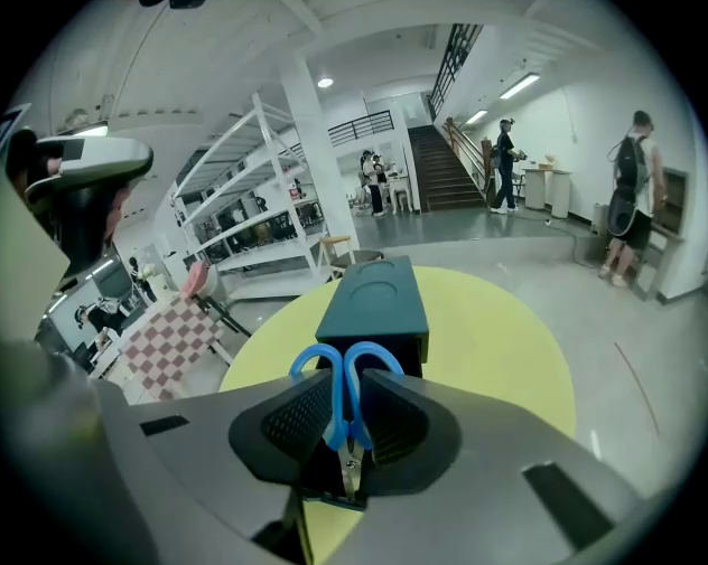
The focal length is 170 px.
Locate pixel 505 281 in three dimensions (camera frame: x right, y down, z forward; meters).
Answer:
(1.408, -0.015, 1.271)

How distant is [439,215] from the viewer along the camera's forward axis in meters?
2.574

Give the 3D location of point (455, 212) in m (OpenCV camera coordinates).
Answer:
(1.783, -1.242, 2.609)

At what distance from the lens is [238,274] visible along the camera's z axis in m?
2.780

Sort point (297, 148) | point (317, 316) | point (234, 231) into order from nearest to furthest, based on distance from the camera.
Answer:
point (317, 316), point (234, 231), point (297, 148)

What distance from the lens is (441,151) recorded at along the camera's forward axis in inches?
116.33

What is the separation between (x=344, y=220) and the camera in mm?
1762

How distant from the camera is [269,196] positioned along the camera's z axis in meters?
6.249

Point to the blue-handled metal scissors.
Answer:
(337, 412)

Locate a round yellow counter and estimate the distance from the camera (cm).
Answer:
(500,331), 22.2 cm

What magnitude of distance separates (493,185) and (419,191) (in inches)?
55.61

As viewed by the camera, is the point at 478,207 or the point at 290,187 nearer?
the point at 290,187

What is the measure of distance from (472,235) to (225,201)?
9.976 ft

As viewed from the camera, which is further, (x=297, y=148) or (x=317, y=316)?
(x=297, y=148)

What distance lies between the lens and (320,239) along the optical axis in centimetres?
127.8

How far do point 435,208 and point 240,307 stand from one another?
3.798 m

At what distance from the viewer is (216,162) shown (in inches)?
52.58

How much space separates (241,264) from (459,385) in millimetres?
2198

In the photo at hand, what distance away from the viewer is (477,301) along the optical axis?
291 mm
